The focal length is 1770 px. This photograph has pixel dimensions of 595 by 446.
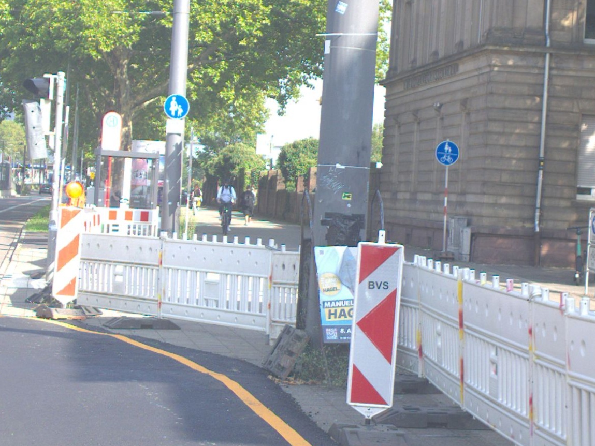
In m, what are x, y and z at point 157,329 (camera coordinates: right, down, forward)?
(-1.52, 1.15, 19.26)

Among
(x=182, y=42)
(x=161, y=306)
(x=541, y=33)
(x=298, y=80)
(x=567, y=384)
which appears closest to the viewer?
(x=567, y=384)

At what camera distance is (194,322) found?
803 inches

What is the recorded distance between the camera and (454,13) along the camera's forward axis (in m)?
51.3

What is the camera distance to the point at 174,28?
67.5m

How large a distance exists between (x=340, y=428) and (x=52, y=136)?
18228 mm

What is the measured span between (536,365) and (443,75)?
4177 centimetres

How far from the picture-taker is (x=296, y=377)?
14.9 meters

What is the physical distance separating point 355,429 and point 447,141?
107 feet

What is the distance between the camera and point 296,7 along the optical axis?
6618 centimetres

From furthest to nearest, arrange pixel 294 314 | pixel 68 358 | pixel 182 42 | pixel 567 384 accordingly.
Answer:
pixel 182 42 → pixel 294 314 → pixel 68 358 → pixel 567 384

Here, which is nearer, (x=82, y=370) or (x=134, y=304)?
(x=82, y=370)

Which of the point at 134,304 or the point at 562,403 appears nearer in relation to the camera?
the point at 562,403

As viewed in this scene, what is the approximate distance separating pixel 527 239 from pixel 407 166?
13.8 metres

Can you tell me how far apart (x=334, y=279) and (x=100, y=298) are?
7668mm

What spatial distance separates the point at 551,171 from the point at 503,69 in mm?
2813

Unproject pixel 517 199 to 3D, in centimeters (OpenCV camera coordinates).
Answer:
(539, -57, 4385)

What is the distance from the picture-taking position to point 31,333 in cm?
1748

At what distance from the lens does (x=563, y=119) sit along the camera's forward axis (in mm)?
43925

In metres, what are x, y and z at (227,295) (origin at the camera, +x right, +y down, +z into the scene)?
(-0.77, 0.79, 19.56)

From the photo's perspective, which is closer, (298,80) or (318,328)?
(318,328)

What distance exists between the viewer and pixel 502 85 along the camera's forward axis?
4413cm

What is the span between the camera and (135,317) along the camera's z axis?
20.3 meters
